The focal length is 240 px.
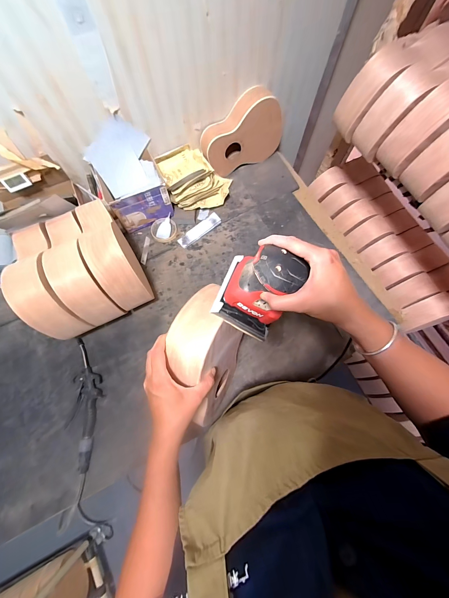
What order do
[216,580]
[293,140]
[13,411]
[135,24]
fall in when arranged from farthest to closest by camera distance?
[293,140] > [13,411] > [135,24] > [216,580]

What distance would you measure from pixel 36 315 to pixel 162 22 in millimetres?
663

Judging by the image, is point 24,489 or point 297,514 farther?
point 24,489

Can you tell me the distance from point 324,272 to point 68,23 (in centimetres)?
64.6

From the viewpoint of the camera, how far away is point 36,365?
2.137ft

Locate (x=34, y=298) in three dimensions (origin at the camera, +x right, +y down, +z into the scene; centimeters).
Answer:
(-38.9, -0.1, 48.8)

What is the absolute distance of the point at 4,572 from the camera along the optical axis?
3.160 ft

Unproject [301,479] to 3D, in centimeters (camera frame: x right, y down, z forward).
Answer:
(6.8, 15.9, 21.1)

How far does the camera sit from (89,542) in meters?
1.055

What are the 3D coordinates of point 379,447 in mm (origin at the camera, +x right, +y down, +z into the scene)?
(150, 143, 230)

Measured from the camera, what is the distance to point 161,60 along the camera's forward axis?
21.63 inches

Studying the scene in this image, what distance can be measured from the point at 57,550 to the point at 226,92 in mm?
1830

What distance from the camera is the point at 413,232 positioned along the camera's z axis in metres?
0.796

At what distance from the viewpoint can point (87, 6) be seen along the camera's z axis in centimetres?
43.4

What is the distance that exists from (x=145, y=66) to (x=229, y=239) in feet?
1.483

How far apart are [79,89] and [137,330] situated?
0.576 metres

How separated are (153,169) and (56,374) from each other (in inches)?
25.74

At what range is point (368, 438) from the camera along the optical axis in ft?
0.792

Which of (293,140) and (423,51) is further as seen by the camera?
(293,140)

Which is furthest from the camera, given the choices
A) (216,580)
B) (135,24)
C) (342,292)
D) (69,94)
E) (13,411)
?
(13,411)

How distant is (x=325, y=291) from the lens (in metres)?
0.299

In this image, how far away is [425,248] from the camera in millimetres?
782

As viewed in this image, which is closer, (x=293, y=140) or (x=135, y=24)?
(x=135, y=24)
